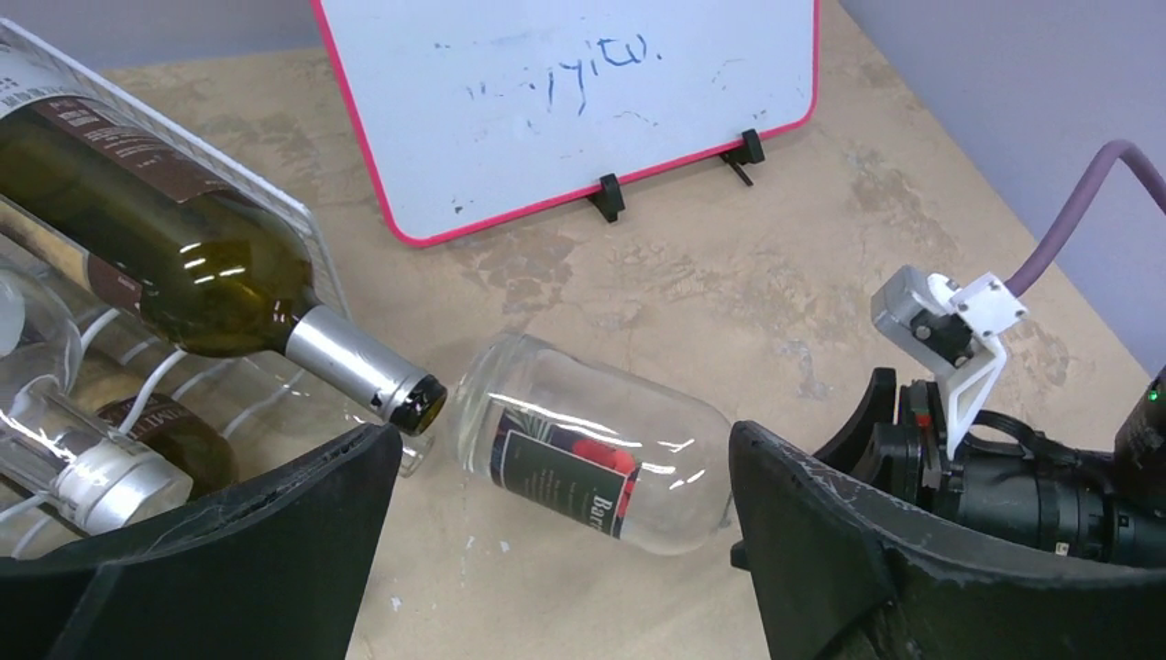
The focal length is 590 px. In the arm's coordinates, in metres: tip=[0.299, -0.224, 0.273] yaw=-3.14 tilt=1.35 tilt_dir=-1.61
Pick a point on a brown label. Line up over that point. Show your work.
Brown label: pixel (83, 117)
Going straight down, the gripper lands at: (496, 576)
Error right in the picture ≈ -0.201 m
Error up in the picture ≈ 0.153 m
Picture right, in the arm's axes = (cos(yaw), sin(yaw)) = (cos(-3.14), sin(-3.14)) = (-1.000, -0.002)
Picture up, in the arm's axes = (-sin(yaw), cos(yaw)) = (0.002, -1.000)
Move = error right × picture right + error up × picture up = -0.201 × (-1.000, -0.002) + 0.153 × (0.002, -1.000) = (0.201, -0.153) m
Goal = tip + move = (0.299, -0.224) + (0.201, -0.153) = (0.500, -0.377) m
Distance to move = √(0.201² + (-0.153)²) = 0.253 m
Lined up before moving (within 0.02 m)? 0.253 ≥ 0.02, so no
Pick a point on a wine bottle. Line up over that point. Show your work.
Wine bottle: pixel (168, 429)
Going straight down, the gripper lands at: (496, 576)
Error right in the picture ≈ -0.180 m
Error up in the picture ≈ 0.056 m
Picture right, in the arm's axes = (cos(yaw), sin(yaw)) = (cos(-3.14), sin(-3.14)) = (-1.000, -0.002)
Picture up, in the arm's axes = (-sin(yaw), cos(yaw)) = (0.002, -1.000)
Move = error right × picture right + error up × picture up = -0.180 × (-1.000, -0.002) + 0.056 × (0.002, -1.000) = (0.180, -0.056) m
Goal = tip + move = (0.299, -0.224) + (0.180, -0.056) = (0.479, -0.280) m
Distance to move = √(0.180² + (-0.056)²) = 0.189 m
Lined up before moving (within 0.02 m)? 0.189 ≥ 0.02, so no
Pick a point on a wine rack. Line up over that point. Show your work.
Wine rack: pixel (268, 406)
Going straight down, the gripper lands at: (496, 576)
Error right in the picture ≈ -0.157 m
Error up in the picture ≈ 0.097 m
Picture right, in the arm's axes = (cos(yaw), sin(yaw)) = (cos(-3.14), sin(-3.14)) = (-1.000, -0.002)
Picture up, in the arm's axes = (-sin(yaw), cos(yaw)) = (0.002, -1.000)
Move = error right × picture right + error up × picture up = -0.157 × (-1.000, -0.002) + 0.097 × (0.002, -1.000) = (0.157, -0.097) m
Goal = tip + move = (0.299, -0.224) + (0.157, -0.097) = (0.456, -0.321) m
Distance to move = √(0.157² + (-0.097)²) = 0.185 m
Lined up before moving (within 0.02 m)? 0.185 ≥ 0.02, so no
